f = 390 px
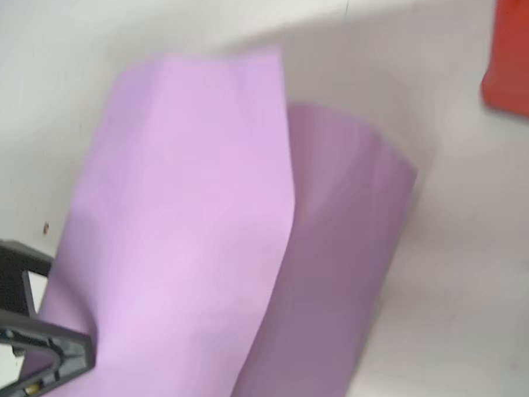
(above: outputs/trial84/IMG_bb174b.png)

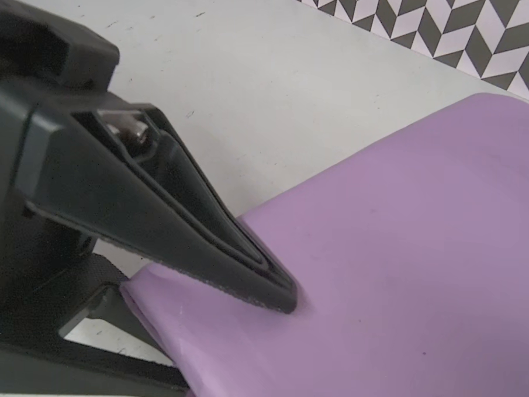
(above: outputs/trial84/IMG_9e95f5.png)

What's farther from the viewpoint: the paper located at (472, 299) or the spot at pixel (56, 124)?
The paper located at (472, 299)
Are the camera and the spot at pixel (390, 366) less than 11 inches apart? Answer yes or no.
Yes
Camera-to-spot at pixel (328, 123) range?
About 14.1 inches
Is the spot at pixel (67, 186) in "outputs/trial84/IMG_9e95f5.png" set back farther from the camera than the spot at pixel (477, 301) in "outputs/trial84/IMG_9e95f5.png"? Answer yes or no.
No
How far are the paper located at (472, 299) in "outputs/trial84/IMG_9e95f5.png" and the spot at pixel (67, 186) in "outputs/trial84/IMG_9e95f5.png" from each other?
About 5.0 inches
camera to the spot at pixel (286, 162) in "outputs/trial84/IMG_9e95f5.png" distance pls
About 12.4 inches
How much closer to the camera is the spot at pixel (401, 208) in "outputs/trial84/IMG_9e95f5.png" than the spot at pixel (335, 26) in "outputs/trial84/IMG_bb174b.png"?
2.4 inches
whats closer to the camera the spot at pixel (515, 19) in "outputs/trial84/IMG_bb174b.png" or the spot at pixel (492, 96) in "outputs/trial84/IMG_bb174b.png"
The spot at pixel (515, 19) in "outputs/trial84/IMG_bb174b.png"
